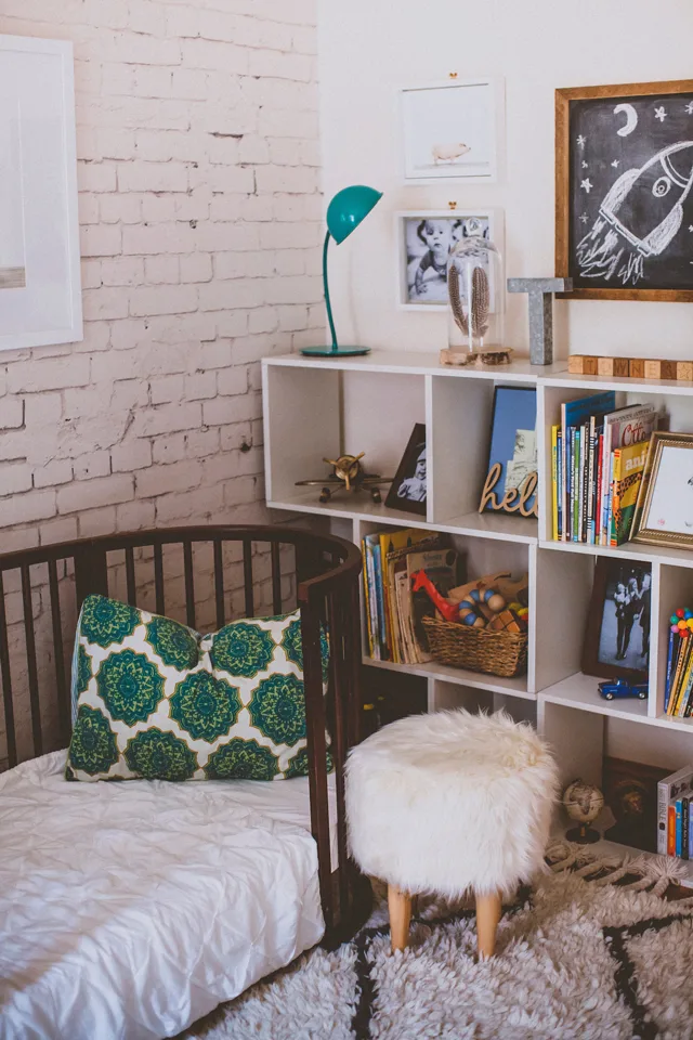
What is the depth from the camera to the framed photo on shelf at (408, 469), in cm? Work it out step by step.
Edges: (416, 423), (416, 514)
True size across the view: about 21.7 cm
Size in the image = 514 - 423 = 91 px
Focal length: about 1240 px
Depth = focal length * true size / size in the image = 1240 * 21.7 / 91 = 295.7 cm
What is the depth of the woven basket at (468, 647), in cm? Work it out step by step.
Edges: (426, 639), (527, 656)
True size across the view: about 22.6 cm
Size in the image = sqrt((527 - 426)^2 + (656 - 639)^2) = 102 px
Depth = focal length * true size / size in the image = 1240 * 22.6 / 102 = 274.7 cm
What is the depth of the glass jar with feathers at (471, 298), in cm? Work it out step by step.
Edges: (476, 218), (475, 360)
True size across the view: about 31.7 cm
Size in the image = sqrt((476 - 475)^2 + (360 - 218)^2) = 142 px
Depth = focal length * true size / size in the image = 1240 * 31.7 / 142 = 276.8 cm
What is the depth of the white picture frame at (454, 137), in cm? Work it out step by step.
Edges: (450, 79), (449, 179)
True size across the view: about 23.0 cm
Size in the image = sqrt((450 - 449)^2 + (179 - 79)^2) = 100 px
Depth = focal length * true size / size in the image = 1240 * 23.0 / 100 = 285.2 cm
